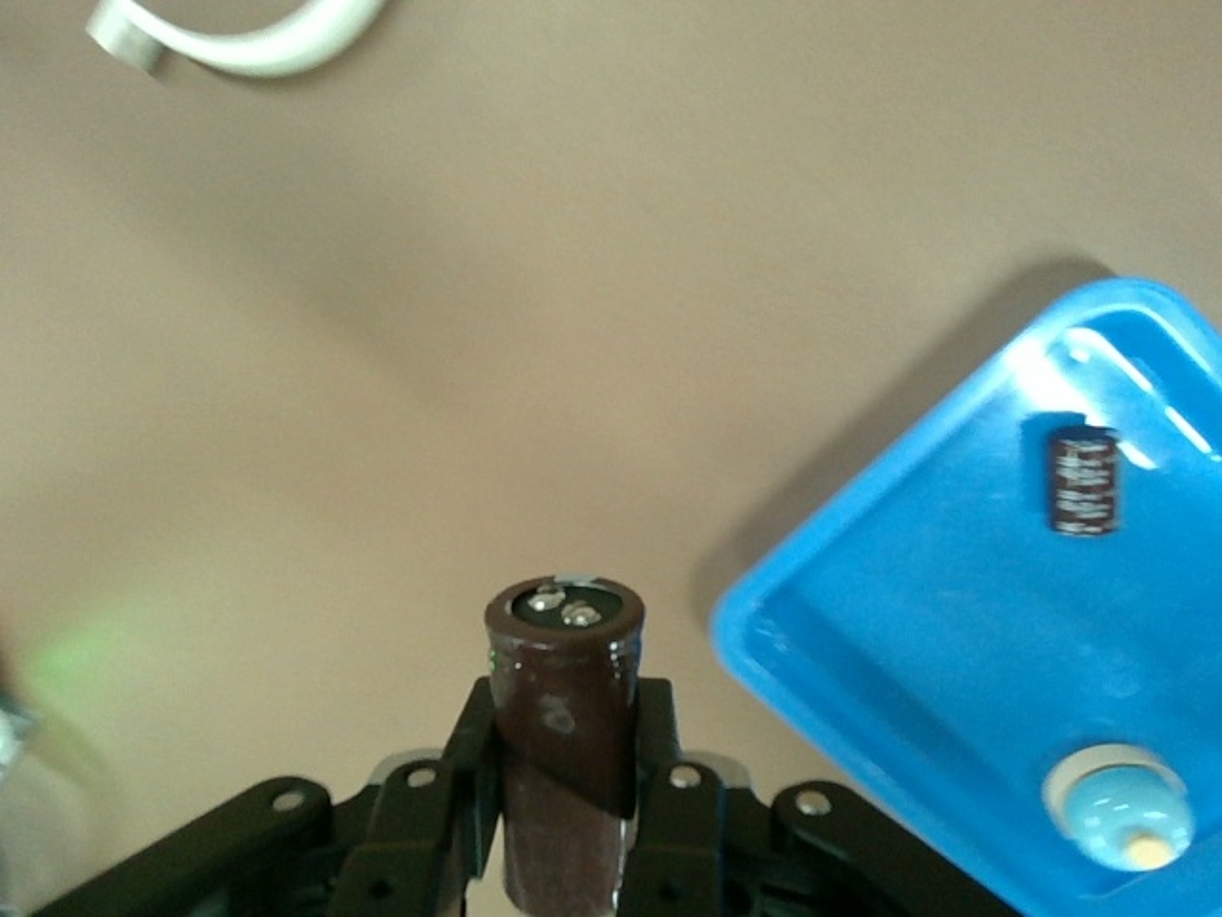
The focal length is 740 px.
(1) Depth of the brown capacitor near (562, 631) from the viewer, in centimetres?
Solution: 13.2 cm.
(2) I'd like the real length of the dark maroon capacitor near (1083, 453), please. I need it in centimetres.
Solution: 5.0 cm.
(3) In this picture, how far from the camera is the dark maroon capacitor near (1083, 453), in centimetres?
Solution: 32.7 cm.
